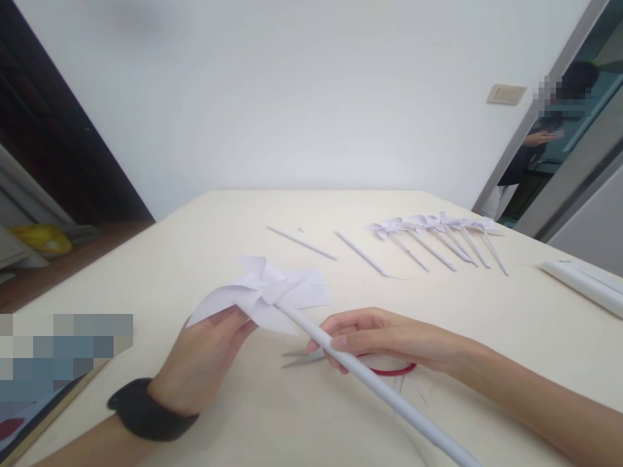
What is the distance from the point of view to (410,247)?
43.8 cm

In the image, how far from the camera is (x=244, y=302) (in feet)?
0.67

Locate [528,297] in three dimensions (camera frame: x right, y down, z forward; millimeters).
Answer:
(356, 140, 286)

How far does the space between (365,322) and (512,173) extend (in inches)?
73.96

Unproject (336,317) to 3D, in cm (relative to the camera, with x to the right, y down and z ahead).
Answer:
(2.6, 11.3, 20.4)

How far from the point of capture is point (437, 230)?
516mm

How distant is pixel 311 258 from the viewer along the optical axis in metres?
0.41

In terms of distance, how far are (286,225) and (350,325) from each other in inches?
15.84

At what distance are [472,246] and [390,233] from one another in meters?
0.19

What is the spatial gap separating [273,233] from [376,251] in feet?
0.82

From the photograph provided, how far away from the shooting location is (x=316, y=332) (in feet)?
0.60

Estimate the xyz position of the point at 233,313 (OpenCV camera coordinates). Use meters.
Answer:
(-0.071, 0.101, 0.206)

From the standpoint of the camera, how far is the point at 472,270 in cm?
35.8

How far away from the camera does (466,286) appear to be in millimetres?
316

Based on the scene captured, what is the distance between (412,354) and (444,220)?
51.9 centimetres

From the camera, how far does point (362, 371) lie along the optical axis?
0.16 metres

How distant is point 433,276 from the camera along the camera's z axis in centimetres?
34.8
